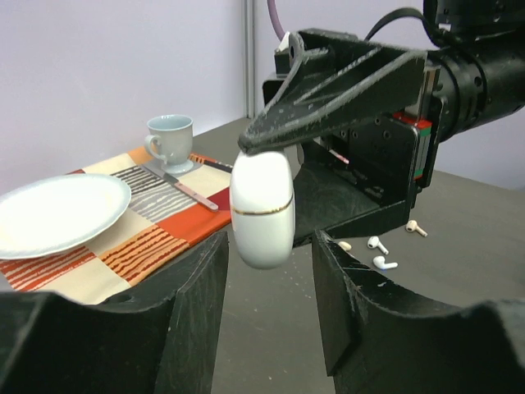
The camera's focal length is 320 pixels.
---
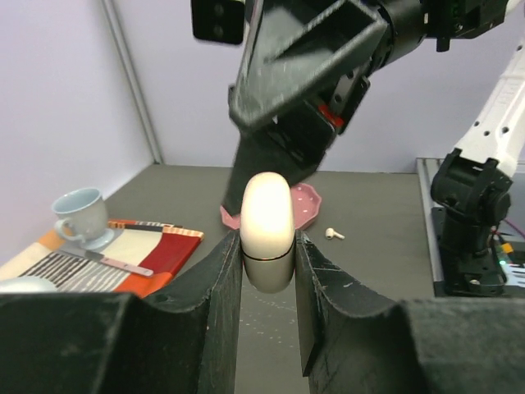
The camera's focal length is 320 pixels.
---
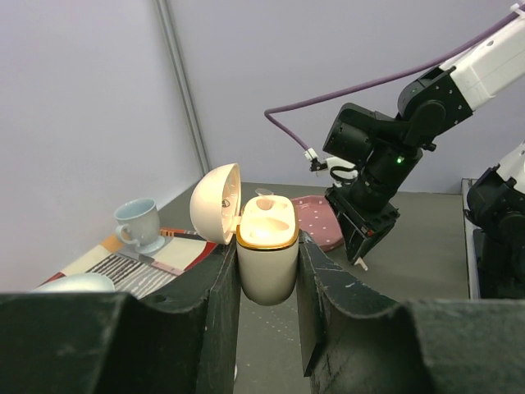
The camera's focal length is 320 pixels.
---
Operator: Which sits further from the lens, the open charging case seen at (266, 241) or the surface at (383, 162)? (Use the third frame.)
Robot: The surface at (383, 162)
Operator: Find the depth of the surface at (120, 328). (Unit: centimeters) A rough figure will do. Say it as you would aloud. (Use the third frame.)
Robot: Four centimetres
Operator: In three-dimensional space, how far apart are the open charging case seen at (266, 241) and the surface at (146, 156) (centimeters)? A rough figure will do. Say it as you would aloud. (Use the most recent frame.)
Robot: Eighty-one centimetres
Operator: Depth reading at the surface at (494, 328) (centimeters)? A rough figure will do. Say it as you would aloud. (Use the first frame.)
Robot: Three centimetres
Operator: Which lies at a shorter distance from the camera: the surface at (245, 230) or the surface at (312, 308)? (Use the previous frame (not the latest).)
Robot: The surface at (312, 308)
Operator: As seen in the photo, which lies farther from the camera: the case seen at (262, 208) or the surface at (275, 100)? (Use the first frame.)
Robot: The surface at (275, 100)
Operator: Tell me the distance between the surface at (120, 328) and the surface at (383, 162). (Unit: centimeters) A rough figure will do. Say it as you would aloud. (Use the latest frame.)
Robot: Forty-two centimetres
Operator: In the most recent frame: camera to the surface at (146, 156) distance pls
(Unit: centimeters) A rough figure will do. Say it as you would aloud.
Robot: Eighty-five centimetres
